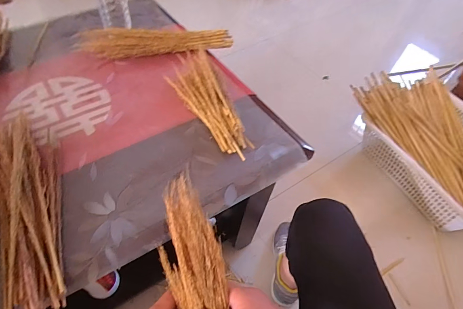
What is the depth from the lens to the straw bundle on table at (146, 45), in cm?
63.9
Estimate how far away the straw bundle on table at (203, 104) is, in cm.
54.0
